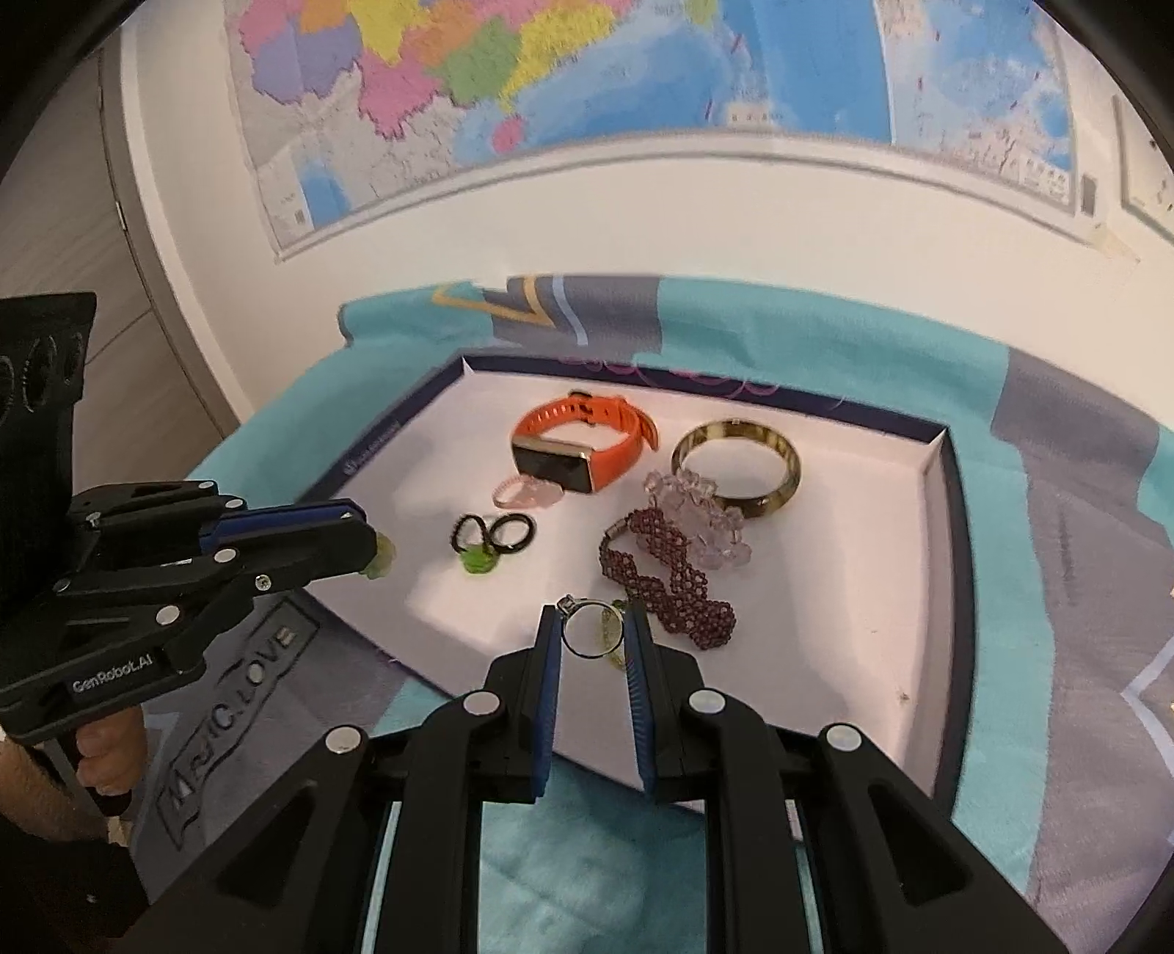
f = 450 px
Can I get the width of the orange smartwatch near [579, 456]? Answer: 0.069 m.
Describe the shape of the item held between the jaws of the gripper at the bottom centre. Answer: It is a thin, round ring with an open centre.
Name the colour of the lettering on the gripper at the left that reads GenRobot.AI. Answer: White
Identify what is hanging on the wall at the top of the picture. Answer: A colourful map
